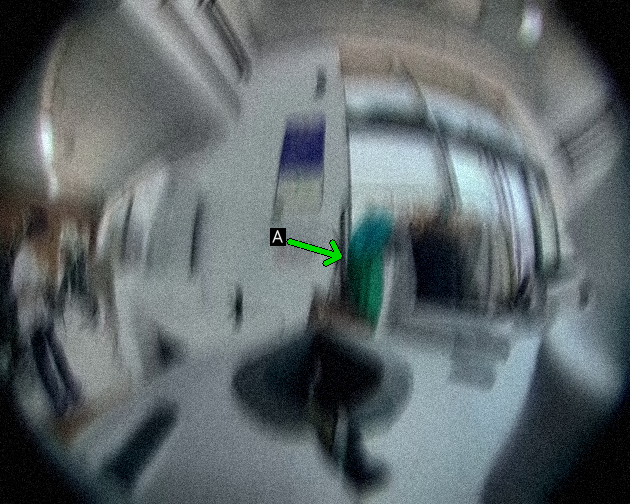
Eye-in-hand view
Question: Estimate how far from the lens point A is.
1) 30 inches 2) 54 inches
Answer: 1

